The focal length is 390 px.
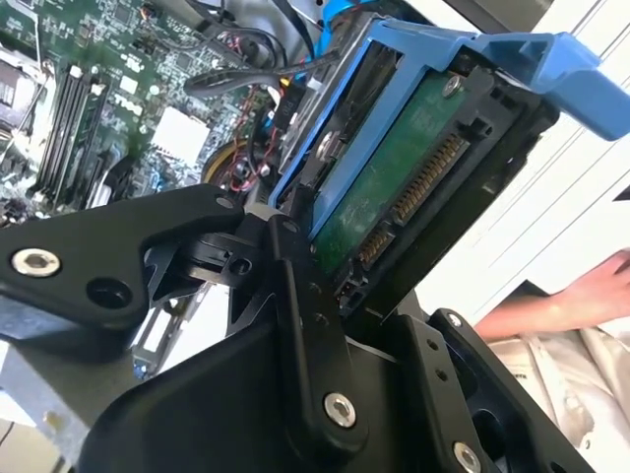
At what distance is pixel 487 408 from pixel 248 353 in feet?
0.212

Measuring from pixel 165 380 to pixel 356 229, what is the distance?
0.064 meters

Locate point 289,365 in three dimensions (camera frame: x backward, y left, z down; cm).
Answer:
(-7.2, 0.4, 2.4)

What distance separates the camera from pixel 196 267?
10.4 cm

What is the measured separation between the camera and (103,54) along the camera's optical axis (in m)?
0.352

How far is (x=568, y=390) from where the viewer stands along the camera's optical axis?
713 millimetres

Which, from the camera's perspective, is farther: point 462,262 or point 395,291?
point 462,262

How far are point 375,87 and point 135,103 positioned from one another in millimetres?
312

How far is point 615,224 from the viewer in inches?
22.29

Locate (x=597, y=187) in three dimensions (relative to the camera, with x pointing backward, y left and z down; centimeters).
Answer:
(-42.8, -31.4, -5.2)

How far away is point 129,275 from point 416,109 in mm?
82

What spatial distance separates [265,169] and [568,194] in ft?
1.113

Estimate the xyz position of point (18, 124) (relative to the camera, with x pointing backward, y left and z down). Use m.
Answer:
(-0.383, 0.294, -0.109)

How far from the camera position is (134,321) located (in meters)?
0.066

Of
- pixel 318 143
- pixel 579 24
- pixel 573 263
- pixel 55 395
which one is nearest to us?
pixel 55 395

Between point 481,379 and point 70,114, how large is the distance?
1.345ft

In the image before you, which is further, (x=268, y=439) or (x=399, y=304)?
(x=399, y=304)

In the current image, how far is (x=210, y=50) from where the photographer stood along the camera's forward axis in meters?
0.349

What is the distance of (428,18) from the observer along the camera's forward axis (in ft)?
0.666

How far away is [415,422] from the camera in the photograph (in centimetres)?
7.7

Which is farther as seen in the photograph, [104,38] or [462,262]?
[462,262]

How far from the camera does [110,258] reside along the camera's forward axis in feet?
0.239

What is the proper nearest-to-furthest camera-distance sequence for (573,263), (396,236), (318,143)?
(396,236) < (318,143) < (573,263)
